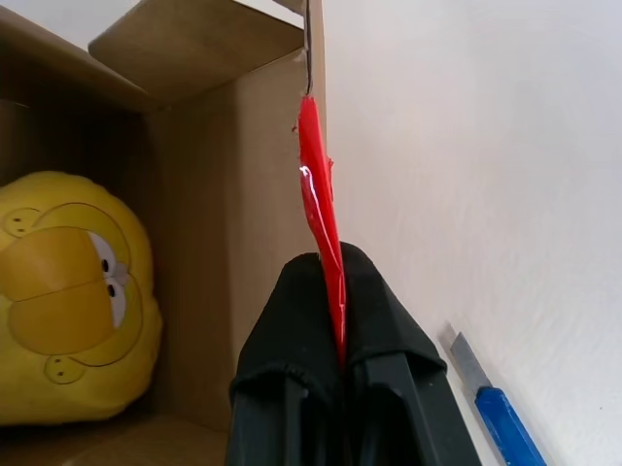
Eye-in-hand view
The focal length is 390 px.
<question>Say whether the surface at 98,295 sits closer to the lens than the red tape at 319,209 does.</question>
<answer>Nope.</answer>
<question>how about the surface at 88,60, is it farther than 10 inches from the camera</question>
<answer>Nope.</answer>
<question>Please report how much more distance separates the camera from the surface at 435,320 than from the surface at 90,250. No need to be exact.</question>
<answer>2 inches.</answer>
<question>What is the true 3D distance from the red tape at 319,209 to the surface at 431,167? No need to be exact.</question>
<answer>6 inches.</answer>
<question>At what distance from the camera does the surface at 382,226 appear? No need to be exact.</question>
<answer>8 inches.</answer>
